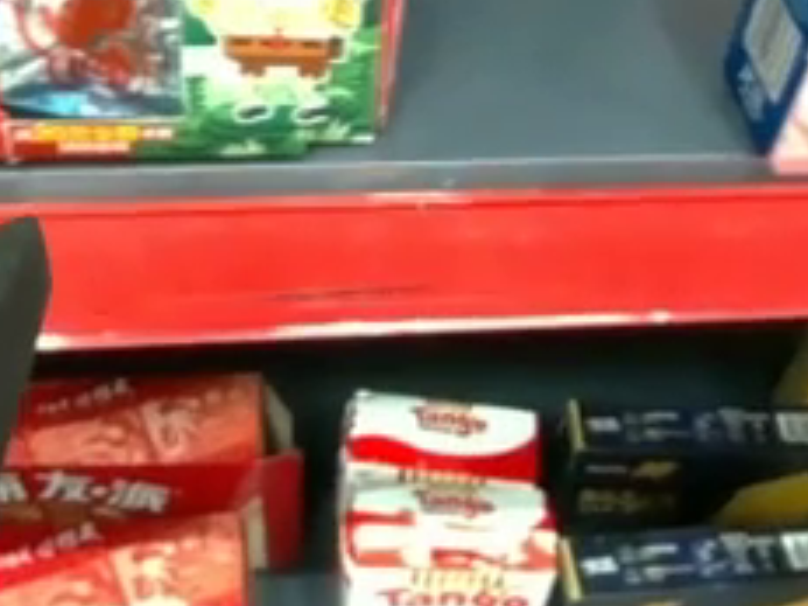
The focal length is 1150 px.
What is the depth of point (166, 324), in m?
0.328
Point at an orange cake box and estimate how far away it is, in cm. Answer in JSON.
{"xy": [442, 537], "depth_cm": 55.5}
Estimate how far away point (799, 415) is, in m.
0.676
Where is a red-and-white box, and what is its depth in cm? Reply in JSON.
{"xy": [421, 439], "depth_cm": 58.6}
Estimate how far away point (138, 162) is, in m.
0.312
